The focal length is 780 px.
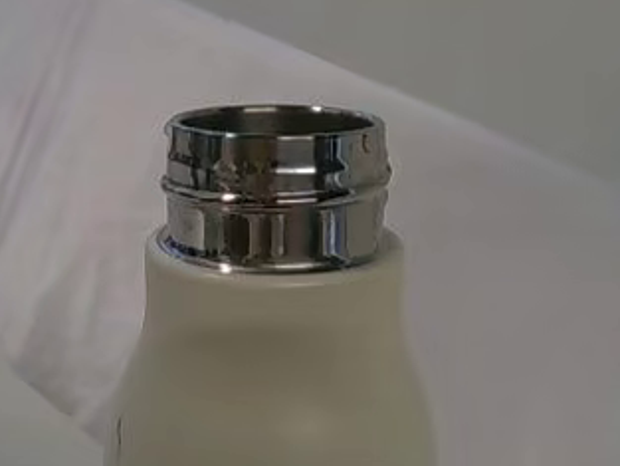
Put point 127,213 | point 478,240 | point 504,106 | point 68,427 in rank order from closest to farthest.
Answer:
1. point 478,240
2. point 68,427
3. point 127,213
4. point 504,106

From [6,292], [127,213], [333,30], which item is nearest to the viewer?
[127,213]

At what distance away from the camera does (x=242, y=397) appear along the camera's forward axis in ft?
0.426

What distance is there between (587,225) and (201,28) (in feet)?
1.044

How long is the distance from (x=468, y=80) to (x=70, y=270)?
0.413 meters

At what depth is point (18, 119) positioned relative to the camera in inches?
26.84

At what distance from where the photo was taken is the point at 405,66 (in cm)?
80.1

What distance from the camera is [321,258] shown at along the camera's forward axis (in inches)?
5.09

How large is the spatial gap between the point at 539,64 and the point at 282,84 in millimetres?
290

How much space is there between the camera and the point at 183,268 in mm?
130

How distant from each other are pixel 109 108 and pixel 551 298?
1.228 ft

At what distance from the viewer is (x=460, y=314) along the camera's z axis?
1.641ft

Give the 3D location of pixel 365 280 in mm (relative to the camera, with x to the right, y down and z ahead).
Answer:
(9, 8, 132)

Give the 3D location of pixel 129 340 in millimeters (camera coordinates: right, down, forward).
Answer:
(-145, 86, 614)

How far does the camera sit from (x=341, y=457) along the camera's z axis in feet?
0.437

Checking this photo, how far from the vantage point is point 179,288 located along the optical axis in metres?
0.130

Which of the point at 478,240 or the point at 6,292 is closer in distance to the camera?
the point at 478,240

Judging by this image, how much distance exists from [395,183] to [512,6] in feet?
1.047

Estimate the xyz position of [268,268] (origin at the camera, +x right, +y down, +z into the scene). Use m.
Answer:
(-0.007, 0.006, 0.128)

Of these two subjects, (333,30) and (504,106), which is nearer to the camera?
(504,106)

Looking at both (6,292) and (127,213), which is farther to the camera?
(6,292)

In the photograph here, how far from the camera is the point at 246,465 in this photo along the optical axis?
130 mm

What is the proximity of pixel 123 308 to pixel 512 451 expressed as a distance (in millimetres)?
315
